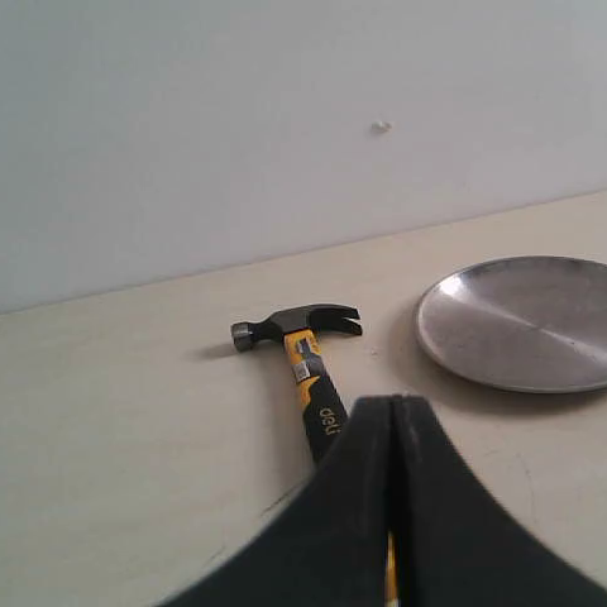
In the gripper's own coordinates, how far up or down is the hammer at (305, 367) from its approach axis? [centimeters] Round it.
Down by 15 centimeters.
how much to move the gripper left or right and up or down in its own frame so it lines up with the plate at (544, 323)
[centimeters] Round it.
Right by 12 centimeters; down by 14 centimeters.
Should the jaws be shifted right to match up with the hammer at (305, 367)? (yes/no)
No.
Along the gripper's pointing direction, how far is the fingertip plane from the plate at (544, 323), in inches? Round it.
Approximately 14 inches.
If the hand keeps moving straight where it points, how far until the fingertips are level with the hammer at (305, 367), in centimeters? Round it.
Approximately 31 centimeters.
